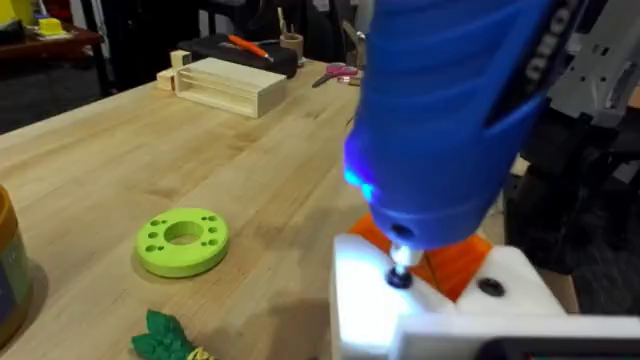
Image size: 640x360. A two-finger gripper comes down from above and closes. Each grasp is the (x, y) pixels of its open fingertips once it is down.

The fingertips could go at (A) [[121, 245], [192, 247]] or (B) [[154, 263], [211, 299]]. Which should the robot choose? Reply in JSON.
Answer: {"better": "A", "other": "finger_hits_object"}

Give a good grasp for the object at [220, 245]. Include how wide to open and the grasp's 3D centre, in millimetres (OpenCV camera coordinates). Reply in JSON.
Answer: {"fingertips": [[179, 243], [237, 270]], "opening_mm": 73, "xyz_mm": [-110, 73, 367]}

